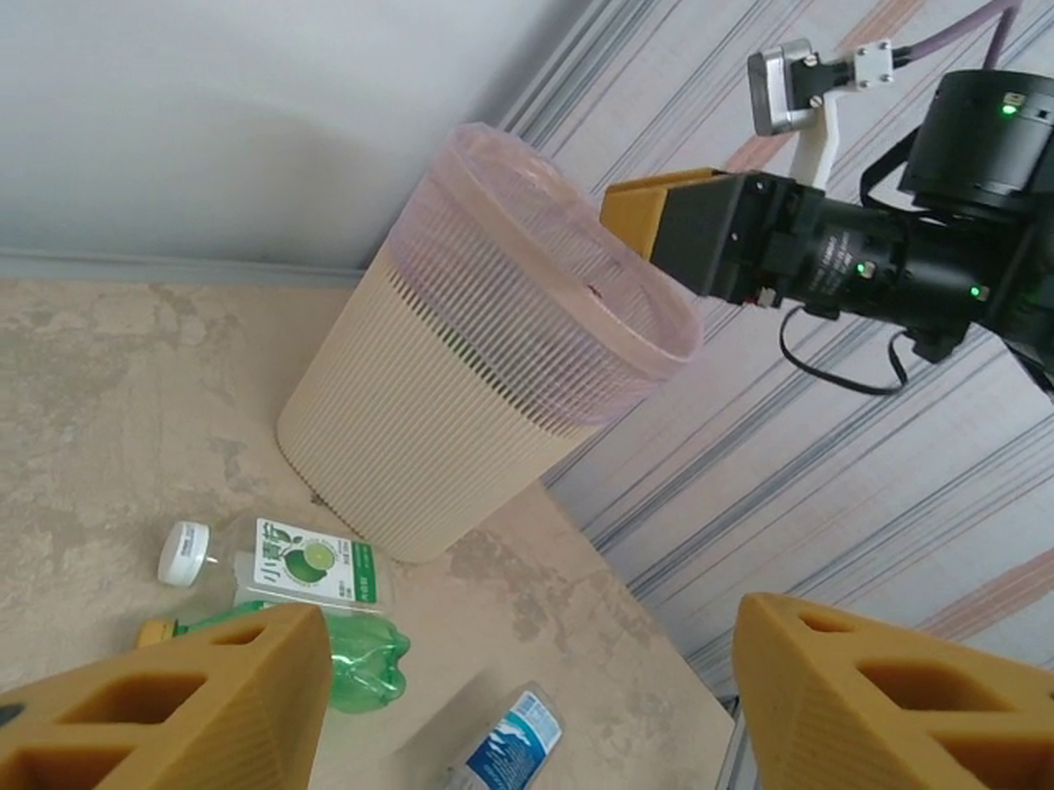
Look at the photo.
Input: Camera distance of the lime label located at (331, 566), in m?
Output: 0.462 m.
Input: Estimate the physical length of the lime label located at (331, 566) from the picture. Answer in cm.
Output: 8.9 cm.
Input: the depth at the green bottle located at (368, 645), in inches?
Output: 16.5 in.
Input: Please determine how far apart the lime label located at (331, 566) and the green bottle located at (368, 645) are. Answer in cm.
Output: 6.9 cm.
